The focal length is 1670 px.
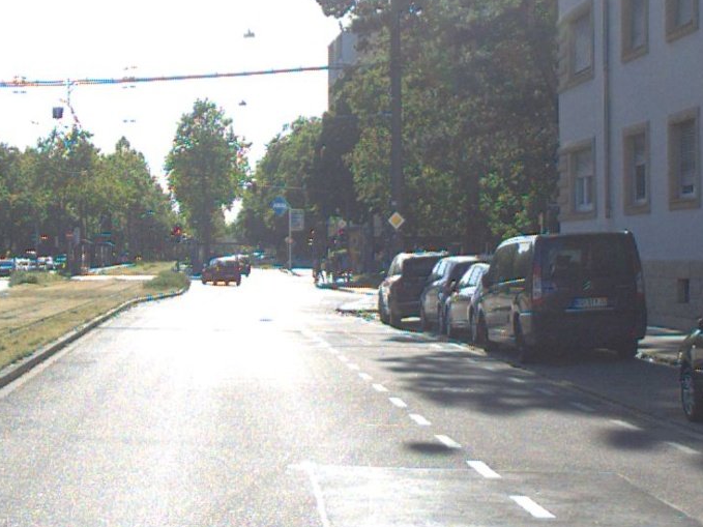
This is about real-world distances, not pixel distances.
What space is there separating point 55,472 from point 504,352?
1718 cm

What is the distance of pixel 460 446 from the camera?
1478cm

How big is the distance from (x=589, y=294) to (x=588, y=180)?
16.1 meters

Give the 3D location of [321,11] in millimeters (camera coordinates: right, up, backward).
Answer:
(-1042, 8146, -56864)

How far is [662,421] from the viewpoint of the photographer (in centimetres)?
1779

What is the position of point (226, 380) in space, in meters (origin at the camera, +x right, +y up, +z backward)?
(-1.62, -1.44, -21.54)

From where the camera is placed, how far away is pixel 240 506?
1087 cm

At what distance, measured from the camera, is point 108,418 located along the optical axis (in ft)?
54.0

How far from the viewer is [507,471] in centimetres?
1324

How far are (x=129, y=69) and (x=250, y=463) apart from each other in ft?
135

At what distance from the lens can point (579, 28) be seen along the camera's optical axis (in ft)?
137

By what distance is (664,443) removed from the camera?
1543 cm

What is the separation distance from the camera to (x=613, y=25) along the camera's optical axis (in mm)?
37679

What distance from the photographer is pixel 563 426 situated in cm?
1699

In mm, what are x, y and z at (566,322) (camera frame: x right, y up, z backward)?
(3235, -854, -25529)
